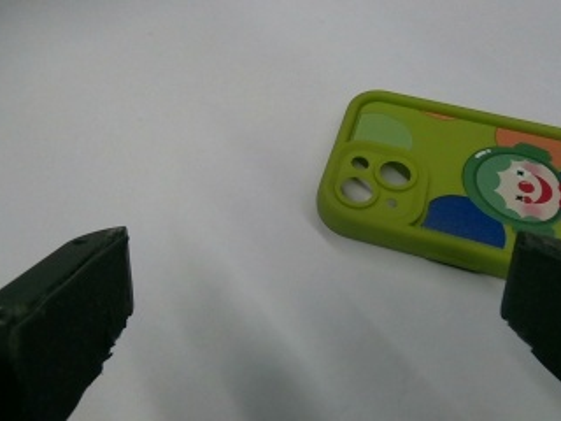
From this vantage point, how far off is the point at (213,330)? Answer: 13 centimetres
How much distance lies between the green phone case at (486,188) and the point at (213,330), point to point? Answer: 12 centimetres
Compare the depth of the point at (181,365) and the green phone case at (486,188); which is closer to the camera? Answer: the point at (181,365)
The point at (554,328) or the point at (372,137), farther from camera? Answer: the point at (372,137)
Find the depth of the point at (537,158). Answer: 16 centimetres
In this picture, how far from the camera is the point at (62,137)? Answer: 18 centimetres
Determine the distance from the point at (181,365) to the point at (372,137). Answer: 12 centimetres
